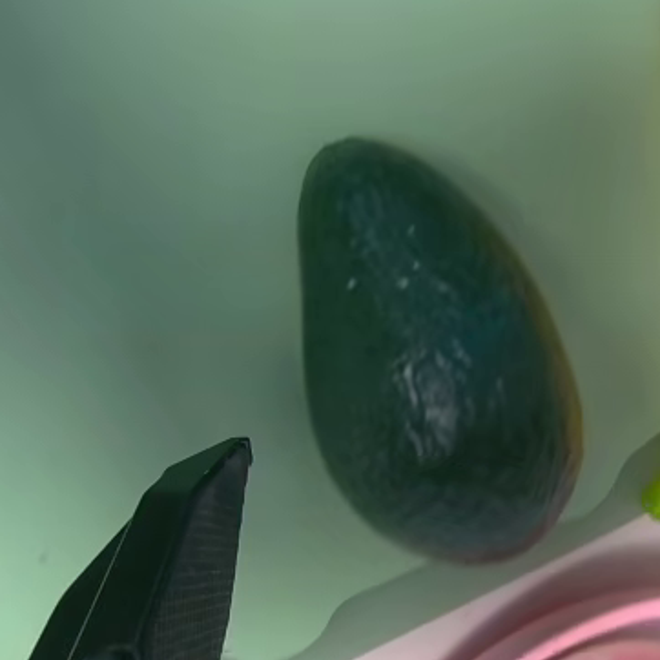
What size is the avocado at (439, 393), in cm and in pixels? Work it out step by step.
True span: about 9.6 cm
Opposite edges: (354, 137), (494, 559)
Span in pixels = sqrt((494 - 354)^2 + (559 - 137)^2) = 445 px
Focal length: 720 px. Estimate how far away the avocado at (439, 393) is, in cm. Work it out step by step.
Depth = focal length * true span / span in pixels = 720 * 9.6 / 445 = 15.5 cm
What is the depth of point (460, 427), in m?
0.143
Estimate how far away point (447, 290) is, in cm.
14.4
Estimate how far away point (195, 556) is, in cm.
9.5
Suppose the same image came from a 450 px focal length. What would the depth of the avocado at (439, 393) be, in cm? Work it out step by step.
Depth = focal length * true span / span in pixels = 450 * 9.6 / 445 = 9.7 cm
